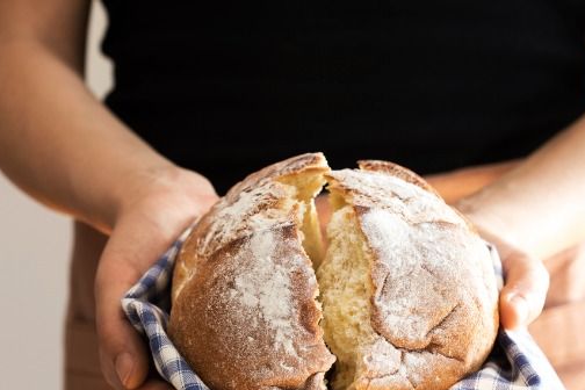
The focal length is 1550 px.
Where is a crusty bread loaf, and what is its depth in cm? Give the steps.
Position in the image: (333, 295)
Edge pixels: (173, 302), (496, 286)
Size in the image = √((496 − 173)² + (302 − 286)²) = 323 px
Real size ≈ 18.7 cm
Distance = focal length × real size / size in the image = 1550 × 18.7 / 323 = 89.7 cm
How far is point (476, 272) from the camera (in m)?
0.915
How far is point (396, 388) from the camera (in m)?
0.880
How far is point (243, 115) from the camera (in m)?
1.160
